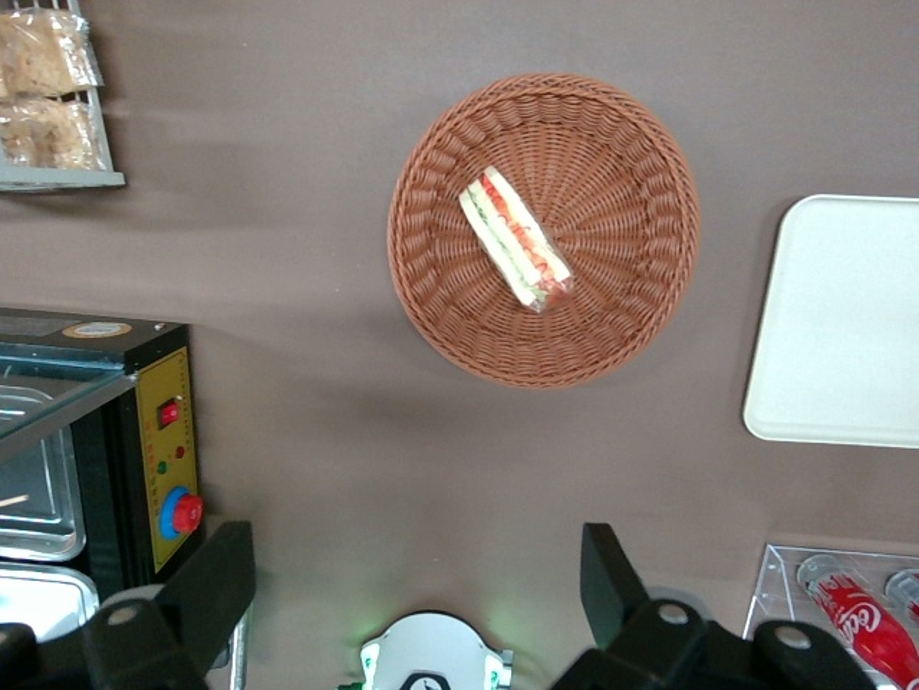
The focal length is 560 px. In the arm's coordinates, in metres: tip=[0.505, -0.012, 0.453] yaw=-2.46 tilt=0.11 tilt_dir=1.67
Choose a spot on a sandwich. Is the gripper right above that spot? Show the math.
Sandwich: pixel (514, 237)
Going straight down, the gripper lands at: (475, 294)
Error right in the image ≈ 0.038 m
Error up in the image ≈ 0.063 m
Image right, in the arm's axes = (cos(yaw), sin(yaw)) = (cos(-2.46), sin(-2.46)) = (-0.777, -0.630)
Image up, in the arm's axes = (-sin(yaw), cos(yaw)) = (0.630, -0.777)
Move = error right × image right + error up × image up = 0.038 × (-0.777, -0.630) + 0.063 × (0.630, -0.777) = (0.010, -0.073) m
Target = tip + move = (0.505, -0.012) + (0.010, -0.073) = (0.515, -0.085) m
Distance to move = √(0.010² + (-0.073)²) = 0.074 m
Lined up (within 0.02 m)? 0.074 ≥ 0.02, so no
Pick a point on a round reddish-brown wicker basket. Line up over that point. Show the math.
Round reddish-brown wicker basket: pixel (431, 286)
Going straight down, the gripper lands at: (475, 294)
Error right in the image ≈ -0.044 m
Error up in the image ≈ 0.010 m
Image right, in the arm's axes = (cos(yaw), sin(yaw)) = (cos(-2.46), sin(-2.46)) = (-0.777, -0.630)
Image up, in the arm's axes = (-sin(yaw), cos(yaw)) = (0.630, -0.777)
Move = error right × image right + error up × image up = -0.044 × (-0.777, -0.630) + 0.010 × (0.630, -0.777) = (0.040, 0.020) m
Target = tip + move = (0.505, -0.012) + (0.040, 0.020) = (0.545, 0.008) m
Distance to move = √(0.040² + 0.020²) = 0.045 m
Lined up before moving (within 0.02 m)? 0.045 ≥ 0.02, so no
